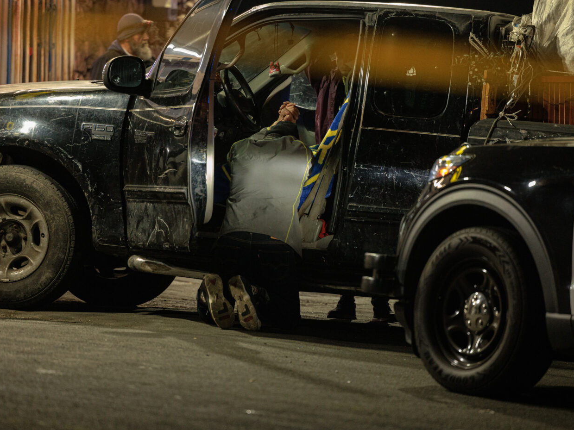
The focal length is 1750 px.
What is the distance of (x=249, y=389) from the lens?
7.79 metres

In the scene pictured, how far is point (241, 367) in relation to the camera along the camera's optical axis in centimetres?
876

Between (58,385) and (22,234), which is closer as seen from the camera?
(58,385)

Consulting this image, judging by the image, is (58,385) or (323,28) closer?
(58,385)

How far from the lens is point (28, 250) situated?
1201 centimetres

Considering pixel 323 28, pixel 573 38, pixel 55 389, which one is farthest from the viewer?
pixel 323 28

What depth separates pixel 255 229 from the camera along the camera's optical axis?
11.5m

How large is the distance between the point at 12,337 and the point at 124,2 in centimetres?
2032

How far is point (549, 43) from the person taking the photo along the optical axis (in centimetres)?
1092

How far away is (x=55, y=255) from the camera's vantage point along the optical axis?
39.0 ft

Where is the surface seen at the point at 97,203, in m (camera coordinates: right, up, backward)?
(-1.29, 0.08, -11.98)

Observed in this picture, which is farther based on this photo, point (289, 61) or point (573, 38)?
point (289, 61)

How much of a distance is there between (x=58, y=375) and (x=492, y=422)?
1.92 m

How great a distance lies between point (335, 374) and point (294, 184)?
10.4 ft

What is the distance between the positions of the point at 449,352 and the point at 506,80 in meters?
2.94

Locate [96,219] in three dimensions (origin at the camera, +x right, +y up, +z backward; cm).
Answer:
(-130, -3, -1199)

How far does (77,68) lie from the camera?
29.8 metres

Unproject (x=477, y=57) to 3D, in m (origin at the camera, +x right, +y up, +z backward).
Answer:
(1.21, 1.00, -11.12)

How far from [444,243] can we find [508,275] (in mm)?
758

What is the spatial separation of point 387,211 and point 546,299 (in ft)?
11.1

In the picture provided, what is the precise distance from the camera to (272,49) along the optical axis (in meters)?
13.8

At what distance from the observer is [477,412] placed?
7.61m

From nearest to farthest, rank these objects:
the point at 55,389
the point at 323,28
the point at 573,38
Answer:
the point at 55,389
the point at 573,38
the point at 323,28
